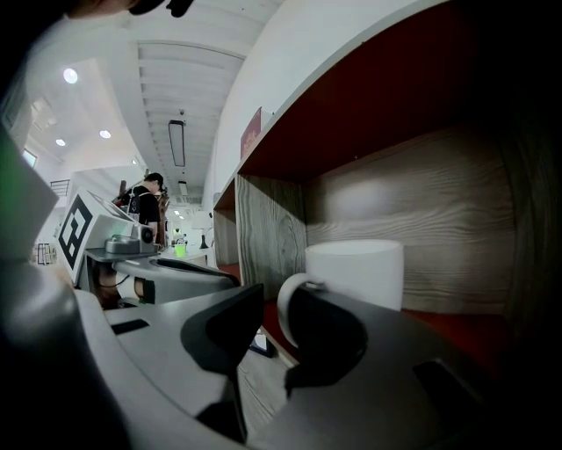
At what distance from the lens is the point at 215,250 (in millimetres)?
433

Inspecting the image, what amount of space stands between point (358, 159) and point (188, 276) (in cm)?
23.8

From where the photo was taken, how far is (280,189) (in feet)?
0.757

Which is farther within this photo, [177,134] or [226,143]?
[177,134]

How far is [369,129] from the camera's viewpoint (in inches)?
4.01

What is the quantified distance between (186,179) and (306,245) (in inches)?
168.66

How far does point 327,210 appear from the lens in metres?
0.214

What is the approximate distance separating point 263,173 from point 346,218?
0.471 ft

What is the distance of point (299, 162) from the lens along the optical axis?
17.3 cm

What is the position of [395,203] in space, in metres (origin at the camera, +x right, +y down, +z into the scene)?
(0.137, -0.023, 0.129)

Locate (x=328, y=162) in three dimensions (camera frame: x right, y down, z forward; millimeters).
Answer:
(69, -87, 175)

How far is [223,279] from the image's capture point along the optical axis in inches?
4.10

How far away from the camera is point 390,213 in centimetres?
13.4

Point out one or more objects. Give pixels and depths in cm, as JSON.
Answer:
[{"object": "cup", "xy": [356, 268], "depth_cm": 8.3}]

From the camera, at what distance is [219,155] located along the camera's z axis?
116.4cm

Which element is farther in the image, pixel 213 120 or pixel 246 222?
pixel 213 120

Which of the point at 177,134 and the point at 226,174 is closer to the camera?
the point at 226,174

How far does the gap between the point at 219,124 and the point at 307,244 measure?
214.0 cm
